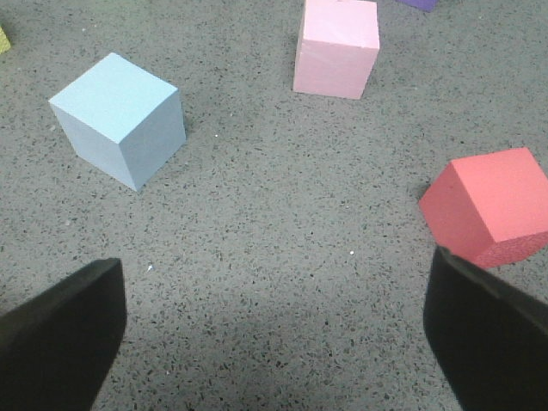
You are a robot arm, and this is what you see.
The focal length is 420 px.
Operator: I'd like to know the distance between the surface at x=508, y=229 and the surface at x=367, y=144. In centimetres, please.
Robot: 13.5 cm.
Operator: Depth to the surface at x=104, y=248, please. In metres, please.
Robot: 0.295 m.
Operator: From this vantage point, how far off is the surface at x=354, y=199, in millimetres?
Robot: 332 mm.
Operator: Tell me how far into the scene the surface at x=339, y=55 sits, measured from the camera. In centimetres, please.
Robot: 34.1 cm.
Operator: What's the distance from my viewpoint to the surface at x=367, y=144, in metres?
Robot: 0.360 m.
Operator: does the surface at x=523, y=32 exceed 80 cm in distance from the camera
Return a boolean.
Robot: False
